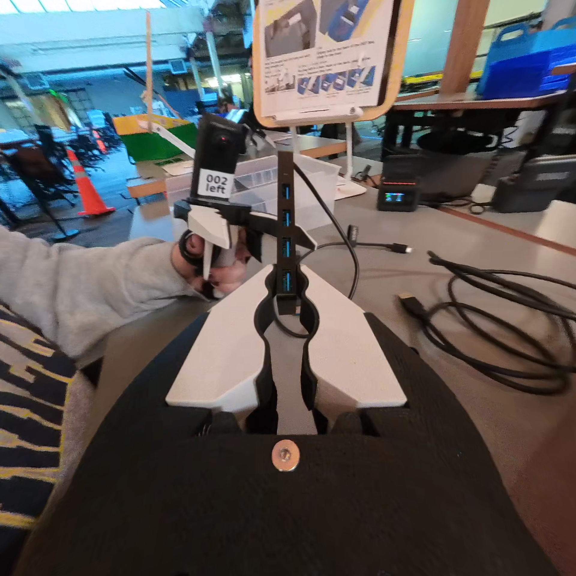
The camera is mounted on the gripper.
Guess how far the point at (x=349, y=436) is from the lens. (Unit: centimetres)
5 centimetres

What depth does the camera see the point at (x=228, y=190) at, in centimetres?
29 centimetres

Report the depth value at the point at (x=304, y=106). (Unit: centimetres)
54 centimetres

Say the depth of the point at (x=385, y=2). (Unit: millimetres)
418 millimetres

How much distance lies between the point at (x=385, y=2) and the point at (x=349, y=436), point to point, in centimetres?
66 centimetres

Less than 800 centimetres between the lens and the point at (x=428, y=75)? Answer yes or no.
Yes

